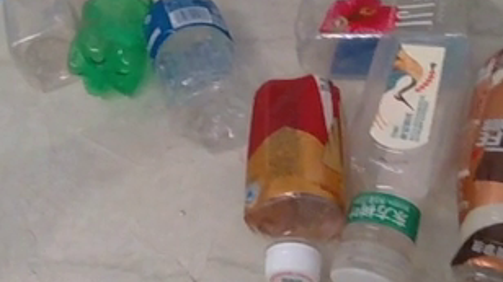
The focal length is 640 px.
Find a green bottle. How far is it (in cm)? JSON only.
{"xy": [106, 54], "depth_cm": 49.4}
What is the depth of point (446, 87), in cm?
36.7
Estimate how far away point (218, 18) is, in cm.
48.2
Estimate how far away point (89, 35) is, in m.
0.503
